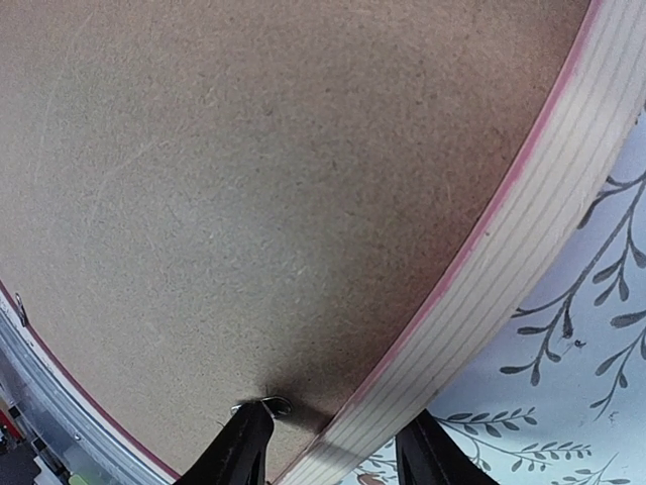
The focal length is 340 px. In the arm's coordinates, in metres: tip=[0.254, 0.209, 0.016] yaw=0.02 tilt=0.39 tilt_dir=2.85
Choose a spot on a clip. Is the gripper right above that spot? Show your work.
Clip: at (283, 406)
Where the gripper would land: (329, 416)
Gap right in the image ≈ -0.015 m
Gap up in the image ≈ -0.001 m
Image right, in the arm's axes = (cos(yaw), sin(yaw)) = (cos(0.02), sin(0.02)) = (1.000, 0.020)
Image up, in the arm's axes = (-sin(yaw), cos(yaw)) = (-0.020, 1.000)
Move = gap right × image right + gap up × image up = -0.015 × (1.000, 0.020) + (-0.001) × (-0.020, 1.000) = (-0.015, -0.001) m
Target = tip + move = (0.254, 0.209) + (-0.015, -0.001) = (0.239, 0.208) m
Length of the move = √((-0.015)² + (-0.001)²) = 0.015 m
Lined up (within 0.02 m)? 0.015 < 0.02, so yes
